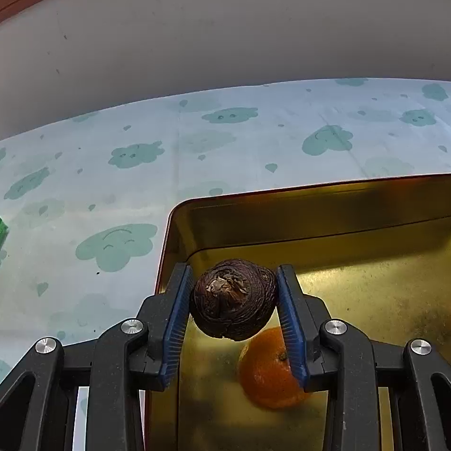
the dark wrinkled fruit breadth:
33 millimeters
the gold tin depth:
177 millimeters
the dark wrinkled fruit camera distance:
103 millimeters
